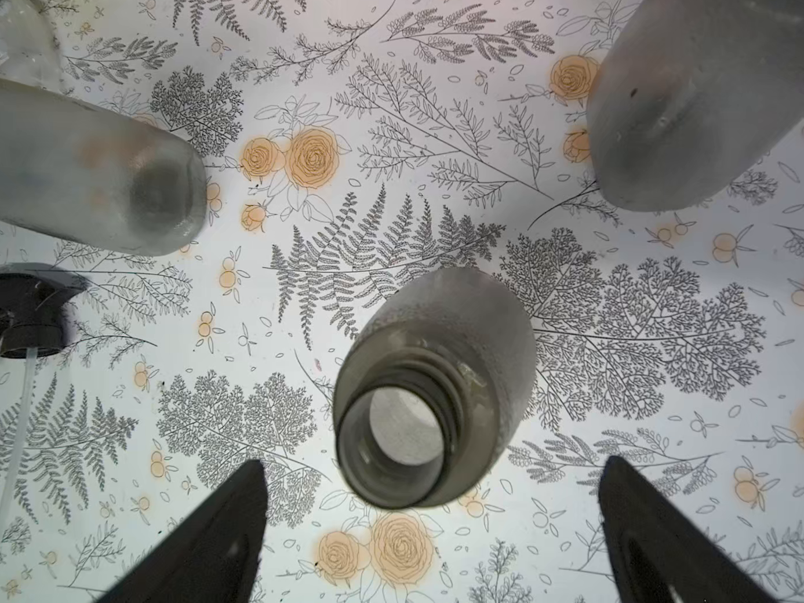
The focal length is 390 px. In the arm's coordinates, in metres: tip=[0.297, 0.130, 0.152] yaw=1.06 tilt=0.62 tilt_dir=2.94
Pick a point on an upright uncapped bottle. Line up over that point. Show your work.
Upright uncapped bottle: at (435, 401)
Where the gripper would land: (432, 480)
Gap right in the picture ~ 0.004 m
Gap up in the picture ~ 0.020 m
Picture right, in the arm's axes = (cos(yaw), sin(yaw)) = (cos(1.06), sin(1.06)) = (0.489, 0.872)
Picture up, in the arm's axes = (-sin(yaw), cos(yaw)) = (-0.872, 0.489)
Move = gap right * picture right + gap up * picture up = 0.004 * (0.489, 0.872) + 0.020 * (-0.872, 0.489) = (-0.015, 0.013) m
Target = tip + move = (0.297, 0.130) + (-0.015, 0.013) = (0.282, 0.143) m
Distance to move = sqrt((-0.015)**2 + 0.013**2) = 0.01985 m
Lined up before moving (within 0.02 m)? 0.01985 < 0.02, so yes
